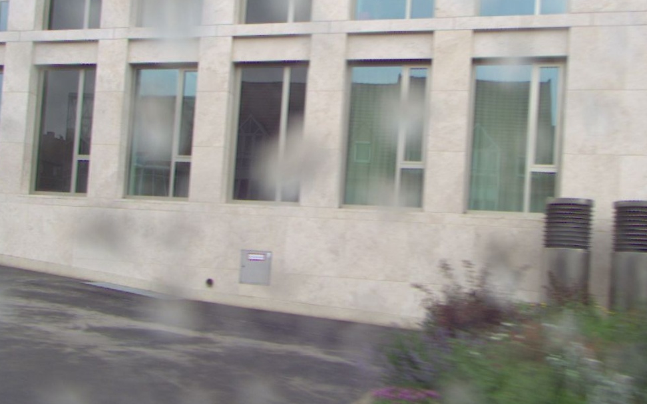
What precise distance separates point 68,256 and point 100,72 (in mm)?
4425

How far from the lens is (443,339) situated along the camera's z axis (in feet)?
20.4

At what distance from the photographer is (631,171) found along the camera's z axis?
12.8 metres

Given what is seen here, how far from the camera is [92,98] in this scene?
668 inches

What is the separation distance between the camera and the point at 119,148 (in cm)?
1617

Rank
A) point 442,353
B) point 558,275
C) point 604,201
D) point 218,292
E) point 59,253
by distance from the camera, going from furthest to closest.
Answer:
point 59,253 → point 218,292 → point 604,201 → point 558,275 → point 442,353

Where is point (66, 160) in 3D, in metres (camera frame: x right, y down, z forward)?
(-6.48, -0.98, 16.91)

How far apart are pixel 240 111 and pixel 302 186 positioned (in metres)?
2.34

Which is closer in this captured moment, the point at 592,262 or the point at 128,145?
the point at 592,262

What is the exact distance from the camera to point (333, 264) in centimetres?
1430

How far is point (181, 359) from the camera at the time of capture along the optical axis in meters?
15.0

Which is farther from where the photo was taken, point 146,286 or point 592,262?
point 146,286

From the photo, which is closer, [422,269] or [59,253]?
[422,269]

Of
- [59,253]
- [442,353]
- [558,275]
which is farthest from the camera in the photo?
[59,253]

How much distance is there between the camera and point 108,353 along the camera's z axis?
51.2 feet

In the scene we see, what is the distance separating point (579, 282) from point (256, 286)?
686cm

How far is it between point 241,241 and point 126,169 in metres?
3.62

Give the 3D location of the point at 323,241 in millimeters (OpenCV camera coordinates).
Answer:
(3, 851, 14442)

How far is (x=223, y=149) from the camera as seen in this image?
605 inches

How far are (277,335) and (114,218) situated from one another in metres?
7.12

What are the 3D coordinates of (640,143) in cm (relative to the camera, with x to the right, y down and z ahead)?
(623, -110, 1283)

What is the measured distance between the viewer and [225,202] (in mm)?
15443

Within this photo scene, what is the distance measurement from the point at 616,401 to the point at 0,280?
12.6 metres
